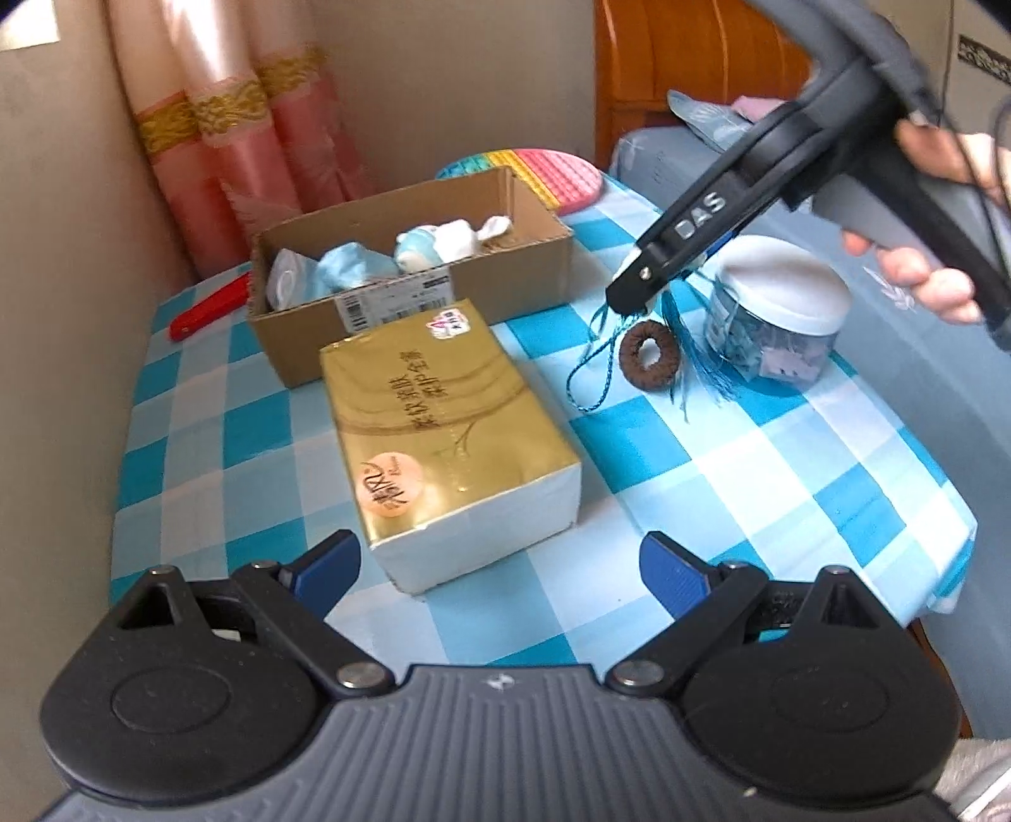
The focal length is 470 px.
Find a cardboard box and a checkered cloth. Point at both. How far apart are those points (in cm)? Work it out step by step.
Cardboard box: pixel (461, 469), depth ≈ 19.4 cm
Checkered cloth: pixel (788, 484), depth ≈ 24.1 cm
Gap in the image plane ≈ 18.8 cm
Depth gap = 24.1 - 19.4 = 4.7 cm
Straight-line distance = √(gap in the image plane² + depth gap²) = √(18.8² + 4.7²) = 19.4 cm
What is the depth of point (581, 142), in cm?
115.3
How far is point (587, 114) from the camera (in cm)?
108.9
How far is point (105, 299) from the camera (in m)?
0.309
